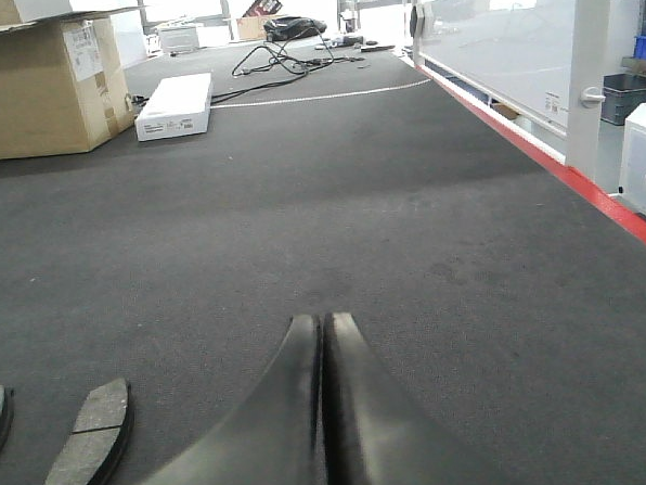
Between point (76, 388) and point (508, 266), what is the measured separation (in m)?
0.377

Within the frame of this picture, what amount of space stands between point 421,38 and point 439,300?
1.432 metres

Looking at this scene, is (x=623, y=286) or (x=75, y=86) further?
(x=75, y=86)

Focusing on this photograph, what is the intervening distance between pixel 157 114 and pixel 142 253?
0.597 metres

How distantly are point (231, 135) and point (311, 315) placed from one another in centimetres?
70.6

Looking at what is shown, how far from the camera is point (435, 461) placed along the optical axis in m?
0.068

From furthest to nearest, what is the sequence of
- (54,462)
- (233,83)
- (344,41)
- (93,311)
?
(344,41)
(233,83)
(93,311)
(54,462)

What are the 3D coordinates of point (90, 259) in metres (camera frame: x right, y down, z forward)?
(-0.262, 0.019, 0.611)

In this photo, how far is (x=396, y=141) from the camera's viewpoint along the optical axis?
917 mm

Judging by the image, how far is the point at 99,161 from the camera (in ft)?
3.308

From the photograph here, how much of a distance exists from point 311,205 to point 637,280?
1.216 ft

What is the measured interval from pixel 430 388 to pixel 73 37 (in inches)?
38.75

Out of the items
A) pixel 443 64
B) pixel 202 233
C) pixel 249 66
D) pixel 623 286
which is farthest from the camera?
pixel 249 66

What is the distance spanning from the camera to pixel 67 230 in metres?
0.701

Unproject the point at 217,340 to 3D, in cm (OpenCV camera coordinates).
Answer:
(-8.6, 8.0, 44.5)

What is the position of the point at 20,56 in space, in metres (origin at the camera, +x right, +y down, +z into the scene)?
(-0.560, -0.344, 0.987)

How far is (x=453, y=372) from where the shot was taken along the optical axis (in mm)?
380

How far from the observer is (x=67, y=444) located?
1.119 ft

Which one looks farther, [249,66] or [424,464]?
[249,66]

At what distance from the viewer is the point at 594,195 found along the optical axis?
24.79 inches

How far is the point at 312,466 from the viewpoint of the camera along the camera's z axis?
0.087 m

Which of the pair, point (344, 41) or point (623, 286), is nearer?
point (623, 286)

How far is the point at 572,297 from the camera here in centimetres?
44.6
